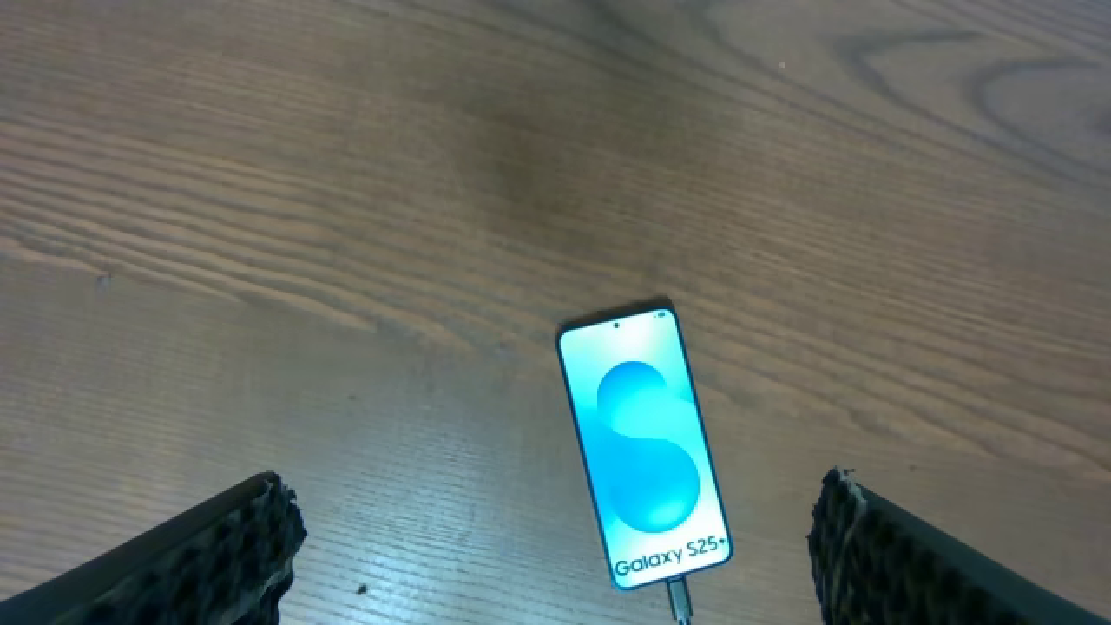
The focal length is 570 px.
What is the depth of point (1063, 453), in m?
0.37
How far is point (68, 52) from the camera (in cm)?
32.3
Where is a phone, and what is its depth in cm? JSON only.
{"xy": [622, 355], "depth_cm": 33.5}
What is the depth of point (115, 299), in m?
0.32
